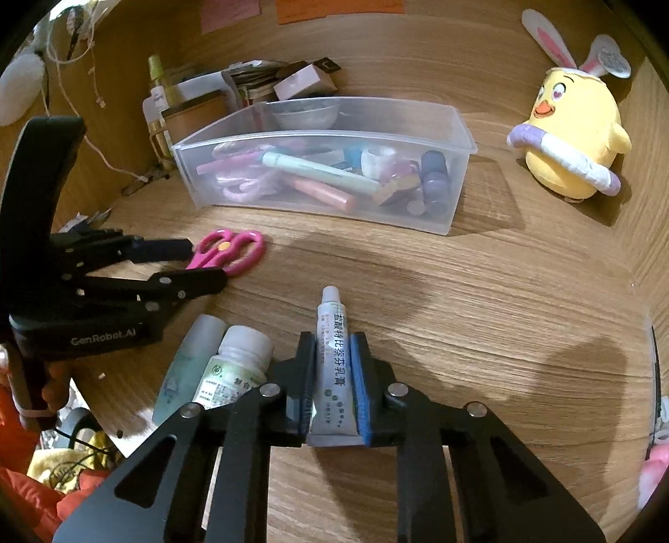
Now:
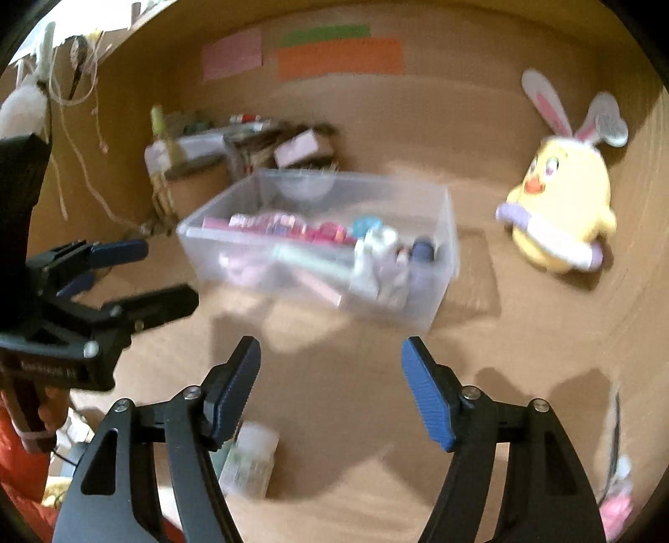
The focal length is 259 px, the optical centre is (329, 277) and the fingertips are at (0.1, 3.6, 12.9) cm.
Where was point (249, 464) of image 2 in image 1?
[234, 377]
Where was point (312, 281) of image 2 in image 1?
[315, 186]
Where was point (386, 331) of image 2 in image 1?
[398, 236]
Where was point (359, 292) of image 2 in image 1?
[367, 194]
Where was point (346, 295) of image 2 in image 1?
[353, 198]
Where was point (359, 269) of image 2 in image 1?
[367, 171]
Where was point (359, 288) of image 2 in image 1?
[367, 189]
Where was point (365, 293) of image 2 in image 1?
[373, 194]
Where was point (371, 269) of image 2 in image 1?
[380, 170]
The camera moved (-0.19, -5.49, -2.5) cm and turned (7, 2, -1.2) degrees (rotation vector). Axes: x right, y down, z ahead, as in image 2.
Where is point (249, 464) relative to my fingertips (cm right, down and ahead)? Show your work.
Match in image 1: (234, 377)
Lens distortion: too large to triangulate
Depth by eye ≈ 11.3 cm
Right of the camera ≈ -4.5 cm
Down from the camera ≈ 10.5 cm
From the fingertips = (right, down, depth) − fingertips = (-4.5, 10.5, 11.3) − (0.1, 3.6, 12.9) = (-4.6, 6.9, -1.6) cm
If I closed now, would that point be between the fingertips? no
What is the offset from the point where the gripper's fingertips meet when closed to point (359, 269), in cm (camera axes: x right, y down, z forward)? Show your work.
Match in image 1: (367, 171)
Lens distortion: too large to triangulate
Depth by eye ≈ 18.9 cm
Right of the camera = (x − centre x) × depth / focal length = (359 − 329) × 18.9 / 259 = 2.2 cm
Down from the camera = (y − centre y) × depth / focal length = (269 − 277) × 18.9 / 259 = -0.6 cm
From the fingertips = (right, down, depth) − fingertips = (2.2, -0.6, 18.9) − (0.1, 3.6, 12.9) = (2.1, -4.2, 6.0) cm
If I closed now, would that point be between the fingertips? no
